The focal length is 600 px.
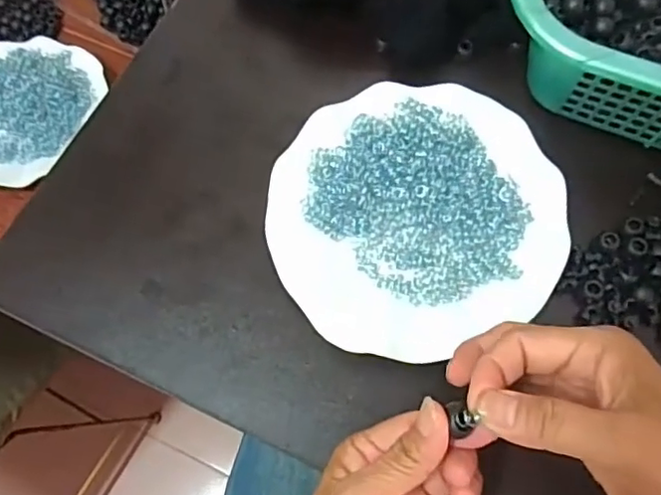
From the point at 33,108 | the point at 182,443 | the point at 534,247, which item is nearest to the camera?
the point at 534,247

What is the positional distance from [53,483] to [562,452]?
0.897m

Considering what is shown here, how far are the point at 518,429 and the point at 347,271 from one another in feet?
0.518

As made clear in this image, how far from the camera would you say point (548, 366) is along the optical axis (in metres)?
0.272

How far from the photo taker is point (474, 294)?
1.204ft

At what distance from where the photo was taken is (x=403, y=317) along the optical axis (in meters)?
0.365

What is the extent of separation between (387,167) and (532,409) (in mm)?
190

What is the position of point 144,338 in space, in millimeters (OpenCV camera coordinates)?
(-115, 56, 375)

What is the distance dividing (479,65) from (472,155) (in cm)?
8.8

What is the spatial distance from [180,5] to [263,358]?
281 millimetres

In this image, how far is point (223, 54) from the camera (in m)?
0.448

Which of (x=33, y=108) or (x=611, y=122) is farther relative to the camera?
(x=33, y=108)

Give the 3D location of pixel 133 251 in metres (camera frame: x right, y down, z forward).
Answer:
(-0.128, 0.003, 0.395)

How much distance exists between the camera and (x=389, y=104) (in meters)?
0.403

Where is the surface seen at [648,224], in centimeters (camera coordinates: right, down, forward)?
(20.6, -1.5, 38.1)

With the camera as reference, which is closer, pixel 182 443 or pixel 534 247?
pixel 534 247

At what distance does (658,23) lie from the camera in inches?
14.57

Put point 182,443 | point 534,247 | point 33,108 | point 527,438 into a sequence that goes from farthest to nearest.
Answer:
point 182,443
point 33,108
point 534,247
point 527,438

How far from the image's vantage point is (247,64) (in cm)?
44.7

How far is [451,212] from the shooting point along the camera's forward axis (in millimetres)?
383

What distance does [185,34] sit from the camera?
0.454 metres

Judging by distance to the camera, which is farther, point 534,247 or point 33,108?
point 33,108

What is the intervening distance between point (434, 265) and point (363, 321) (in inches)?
2.29
